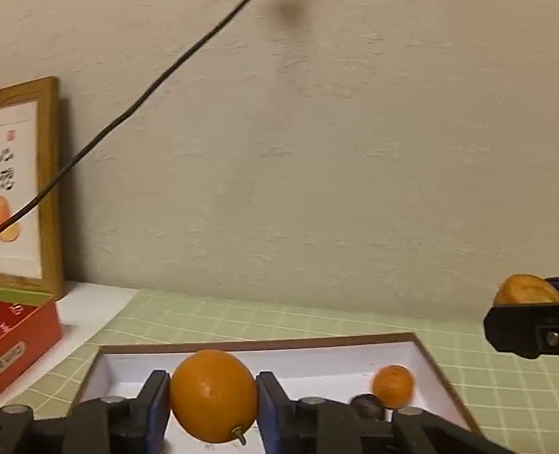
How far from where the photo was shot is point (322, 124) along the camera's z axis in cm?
56.6

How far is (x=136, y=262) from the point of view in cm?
68.3

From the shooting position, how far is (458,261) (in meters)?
0.569

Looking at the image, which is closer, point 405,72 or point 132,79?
point 405,72

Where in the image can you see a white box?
(429,354)

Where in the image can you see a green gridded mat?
(555, 438)

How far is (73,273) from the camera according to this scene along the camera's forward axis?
718 millimetres

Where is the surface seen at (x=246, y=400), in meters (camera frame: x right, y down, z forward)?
(-0.010, 0.055, 0.134)

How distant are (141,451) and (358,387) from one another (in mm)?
373

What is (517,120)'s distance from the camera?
0.503 m

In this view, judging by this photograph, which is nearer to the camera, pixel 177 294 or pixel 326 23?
pixel 326 23

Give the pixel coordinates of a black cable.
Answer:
[166,73]

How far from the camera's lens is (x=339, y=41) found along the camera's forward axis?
1.741 feet

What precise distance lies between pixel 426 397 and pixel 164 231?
17.34 inches

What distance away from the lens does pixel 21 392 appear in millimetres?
401

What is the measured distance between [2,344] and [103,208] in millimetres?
312

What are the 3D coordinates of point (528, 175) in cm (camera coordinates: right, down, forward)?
(32.7, -7.4, 51.7)

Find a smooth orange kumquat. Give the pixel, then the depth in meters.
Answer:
[214,396], 0.131 meters

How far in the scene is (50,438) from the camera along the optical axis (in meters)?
0.081

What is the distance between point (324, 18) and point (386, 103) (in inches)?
5.22

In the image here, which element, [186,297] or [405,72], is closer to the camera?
[405,72]

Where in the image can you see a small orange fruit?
(393, 386)
